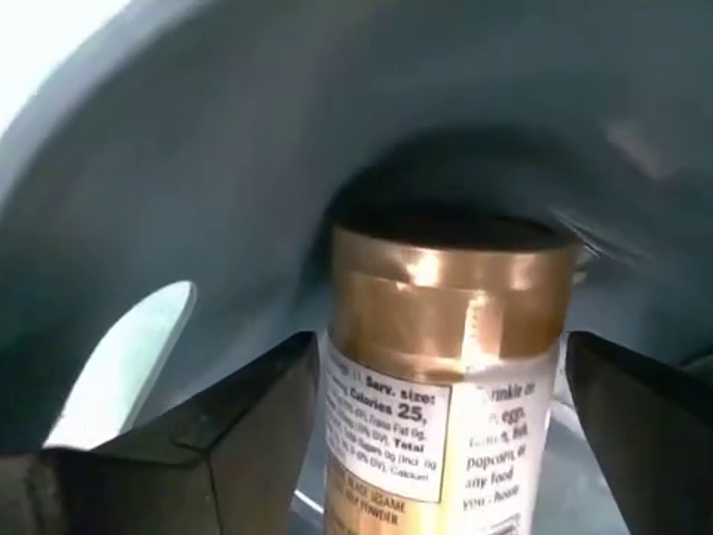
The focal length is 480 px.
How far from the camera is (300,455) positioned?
9.3 centimetres

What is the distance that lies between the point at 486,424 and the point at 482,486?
0.014 metres

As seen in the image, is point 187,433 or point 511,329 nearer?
point 187,433

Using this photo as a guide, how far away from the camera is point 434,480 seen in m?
0.096

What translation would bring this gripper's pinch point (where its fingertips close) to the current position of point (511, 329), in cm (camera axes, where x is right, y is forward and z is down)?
(1.0, -1.5, -0.6)

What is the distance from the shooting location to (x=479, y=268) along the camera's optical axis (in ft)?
0.297

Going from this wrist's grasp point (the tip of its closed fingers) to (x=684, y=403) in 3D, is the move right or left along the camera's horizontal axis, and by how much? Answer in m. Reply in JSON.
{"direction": "right", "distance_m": 0.027}

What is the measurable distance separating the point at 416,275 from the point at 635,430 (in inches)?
1.83

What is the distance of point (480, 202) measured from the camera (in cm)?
13.0

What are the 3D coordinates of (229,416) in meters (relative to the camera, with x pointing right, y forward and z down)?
(-0.017, 0.067, 0.020)

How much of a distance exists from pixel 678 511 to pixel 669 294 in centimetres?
7.5

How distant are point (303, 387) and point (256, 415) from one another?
2.1 centimetres

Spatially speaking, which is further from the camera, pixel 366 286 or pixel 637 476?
pixel 366 286

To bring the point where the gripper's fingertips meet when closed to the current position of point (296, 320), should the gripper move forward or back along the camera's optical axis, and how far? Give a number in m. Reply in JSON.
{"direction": "forward", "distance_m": 0.042}

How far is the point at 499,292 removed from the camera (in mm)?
91

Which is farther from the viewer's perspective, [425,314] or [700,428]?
[425,314]

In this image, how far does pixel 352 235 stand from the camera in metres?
0.103

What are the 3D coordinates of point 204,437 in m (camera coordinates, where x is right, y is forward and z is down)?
(-0.019, 0.062, 0.021)

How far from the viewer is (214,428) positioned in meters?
0.064

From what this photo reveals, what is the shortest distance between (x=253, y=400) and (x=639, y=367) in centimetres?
6.5

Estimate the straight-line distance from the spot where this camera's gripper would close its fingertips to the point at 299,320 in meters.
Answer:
0.057

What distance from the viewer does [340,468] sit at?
10.8 cm

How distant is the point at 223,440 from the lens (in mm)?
63

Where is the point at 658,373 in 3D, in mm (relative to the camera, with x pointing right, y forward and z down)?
(51, 77, 18)
